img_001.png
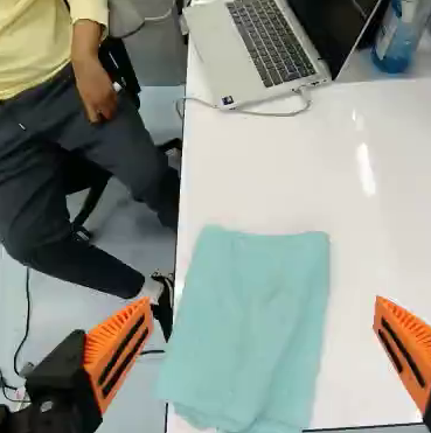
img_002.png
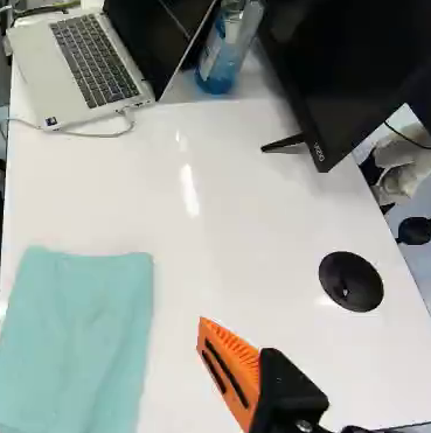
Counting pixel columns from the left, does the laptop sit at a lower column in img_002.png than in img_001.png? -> yes
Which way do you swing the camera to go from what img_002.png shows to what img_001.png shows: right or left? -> left
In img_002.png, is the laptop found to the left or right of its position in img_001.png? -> left
